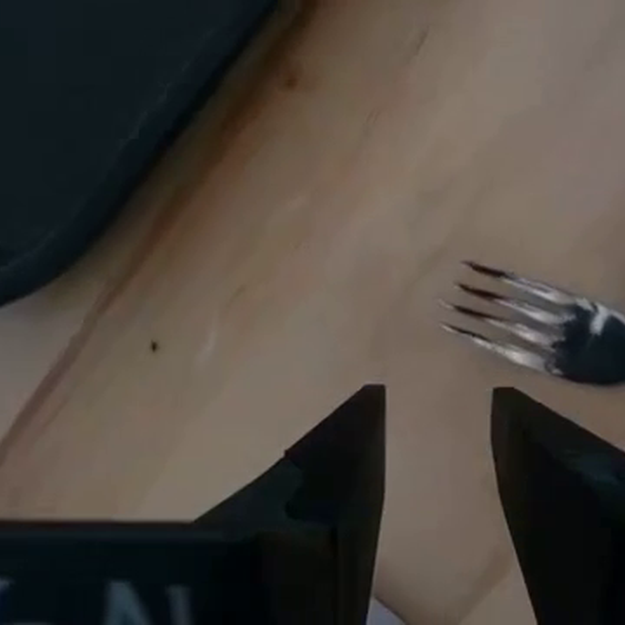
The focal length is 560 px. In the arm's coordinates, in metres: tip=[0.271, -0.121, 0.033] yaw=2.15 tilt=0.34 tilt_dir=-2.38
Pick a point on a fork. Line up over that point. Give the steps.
Fork: pixel (580, 334)
Spot straight below the gripper: (441, 388)
Error right in the picture: about 0.036 m
Error up in the picture: about 0.015 m
Picture right, in the arm's axes = (cos(yaw), sin(yaw)) = (cos(2.15), sin(2.15)) = (-0.547, 0.837)
Picture up, in the arm's axes = (-sin(yaw), cos(yaw)) = (-0.837, -0.547)
Move = error right * picture right + error up * picture up = 0.036 * (-0.547, 0.837) + 0.015 * (-0.837, -0.547) = (-0.032, 0.022) m
New position = tip + move = (0.271, -0.121) + (-0.032, 0.022) = (0.239, -0.099) m
Distance to move = sqrt((-0.032)^2 + 0.022^2) = 0.039 m
Lined up already (within 0.02 m)? 0.039 >= 0.02, so no
